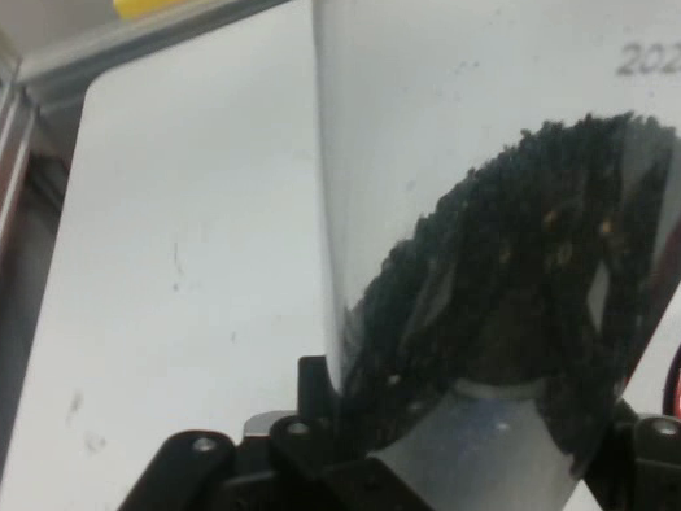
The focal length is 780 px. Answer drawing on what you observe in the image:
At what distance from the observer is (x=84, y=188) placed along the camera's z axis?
2.081ft

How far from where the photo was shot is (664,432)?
139 mm

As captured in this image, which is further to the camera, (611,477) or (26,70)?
(26,70)

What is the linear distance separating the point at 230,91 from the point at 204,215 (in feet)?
0.503

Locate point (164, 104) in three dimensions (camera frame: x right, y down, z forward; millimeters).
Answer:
(-155, -133, 686)

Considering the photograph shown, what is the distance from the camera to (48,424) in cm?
46.5

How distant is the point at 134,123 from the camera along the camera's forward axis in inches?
26.78

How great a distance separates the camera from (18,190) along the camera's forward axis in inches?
32.80

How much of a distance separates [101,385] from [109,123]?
30.2 centimetres

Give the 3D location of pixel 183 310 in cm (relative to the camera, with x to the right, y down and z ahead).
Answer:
(-10.0, 3.5, 49.7)

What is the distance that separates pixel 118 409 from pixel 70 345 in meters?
0.075

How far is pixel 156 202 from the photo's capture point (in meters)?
0.587

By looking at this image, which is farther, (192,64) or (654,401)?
(192,64)

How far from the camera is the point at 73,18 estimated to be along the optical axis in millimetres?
1257

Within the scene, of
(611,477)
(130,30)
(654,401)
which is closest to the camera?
(611,477)

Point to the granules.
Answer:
(520, 291)

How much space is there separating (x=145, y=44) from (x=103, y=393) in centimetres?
52.9

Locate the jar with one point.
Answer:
(507, 201)

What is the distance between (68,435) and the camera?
455 millimetres
